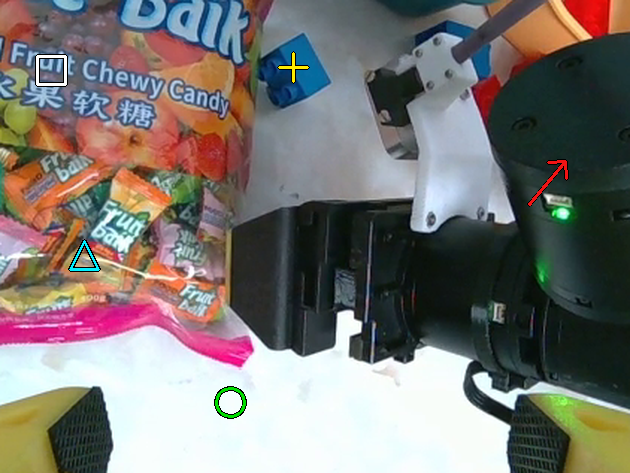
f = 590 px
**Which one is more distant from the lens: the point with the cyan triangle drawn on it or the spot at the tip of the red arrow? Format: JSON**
{"value": "point with the cyan triangle drawn on it"}

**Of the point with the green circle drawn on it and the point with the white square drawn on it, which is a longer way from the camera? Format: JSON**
{"value": "point with the green circle drawn on it"}

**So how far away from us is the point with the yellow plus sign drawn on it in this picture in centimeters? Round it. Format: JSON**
{"value_cm": 31}

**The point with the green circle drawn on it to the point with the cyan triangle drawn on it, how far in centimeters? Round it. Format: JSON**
{"value_cm": 12}

